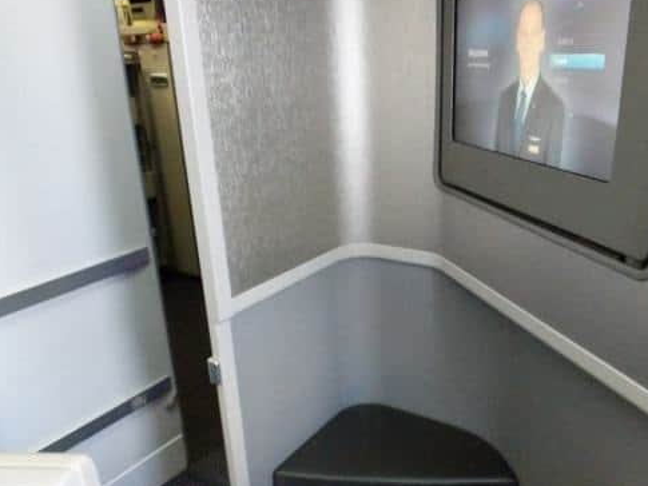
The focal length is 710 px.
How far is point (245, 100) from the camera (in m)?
0.912
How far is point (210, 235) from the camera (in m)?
0.895
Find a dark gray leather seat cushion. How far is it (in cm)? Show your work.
Location: (394, 463)
Endpoints: (285, 461), (512, 471)
Apparent span = sqrt((512 - 285)^2 + (471 - 461)^2) = 227 px
Real span: about 35.7 cm
Depth = focal length * real span / apparent span = 710 * 35.7 / 227 = 111.7 cm
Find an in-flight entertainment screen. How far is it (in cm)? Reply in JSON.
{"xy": [544, 66], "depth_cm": 79.8}
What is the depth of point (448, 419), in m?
1.212
